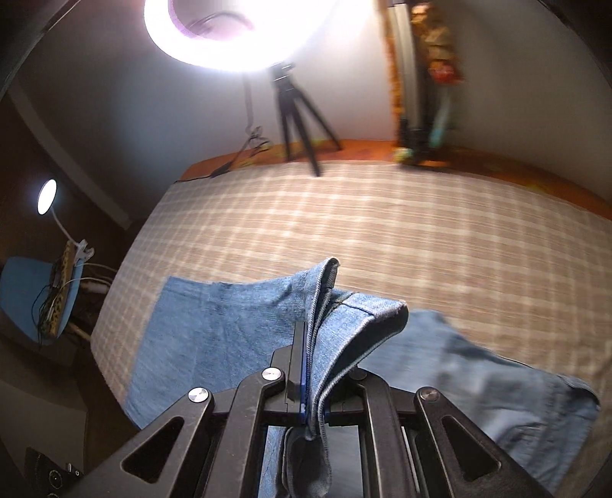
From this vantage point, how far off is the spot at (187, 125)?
453 millimeters

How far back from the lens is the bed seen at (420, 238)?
251 millimeters

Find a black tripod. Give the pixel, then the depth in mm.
(295, 114), 319 millimeters

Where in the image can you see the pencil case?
no pencil case in view

